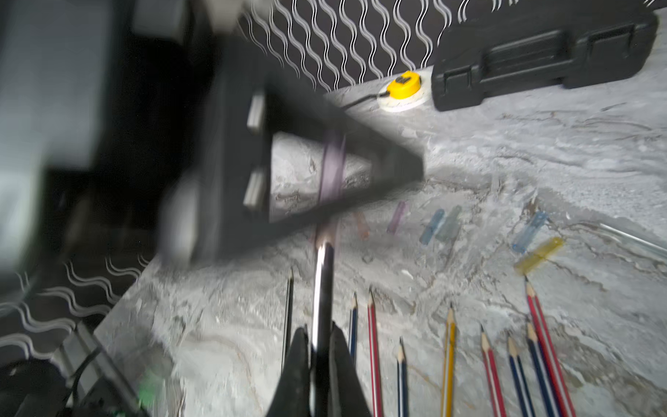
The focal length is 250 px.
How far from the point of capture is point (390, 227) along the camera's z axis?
0.33 metres

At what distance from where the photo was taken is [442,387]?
0.682 feet

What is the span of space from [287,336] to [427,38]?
63.5 centimetres

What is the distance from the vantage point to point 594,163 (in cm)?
27.6

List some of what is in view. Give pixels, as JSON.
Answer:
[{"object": "purple protective cover", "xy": [332, 167]}, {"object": "black pencil", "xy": [322, 286]}]

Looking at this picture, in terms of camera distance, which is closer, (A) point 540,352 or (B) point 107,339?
(A) point 540,352

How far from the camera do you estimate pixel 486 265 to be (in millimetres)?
254

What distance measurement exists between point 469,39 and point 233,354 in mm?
574

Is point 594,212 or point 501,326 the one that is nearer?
point 501,326

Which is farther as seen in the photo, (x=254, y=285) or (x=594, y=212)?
(x=254, y=285)

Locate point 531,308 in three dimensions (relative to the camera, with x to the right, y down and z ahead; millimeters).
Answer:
(167, 79, 217)

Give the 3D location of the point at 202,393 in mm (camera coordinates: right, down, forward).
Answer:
(-156, 204, 287)

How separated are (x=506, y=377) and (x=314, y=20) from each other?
29.26 inches

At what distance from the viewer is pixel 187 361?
32.4 centimetres

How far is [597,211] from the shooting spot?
24.6 centimetres

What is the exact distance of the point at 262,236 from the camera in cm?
6.8

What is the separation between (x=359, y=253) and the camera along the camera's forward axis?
32.3 cm

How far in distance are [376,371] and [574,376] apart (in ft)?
0.47
